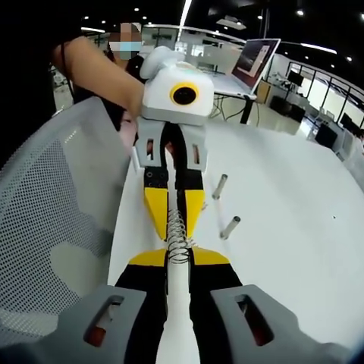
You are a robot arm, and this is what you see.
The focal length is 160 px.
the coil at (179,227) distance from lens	0.142 metres.
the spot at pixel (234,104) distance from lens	3.092 metres.
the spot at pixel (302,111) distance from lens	3.517 metres.
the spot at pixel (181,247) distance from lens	0.126 metres.
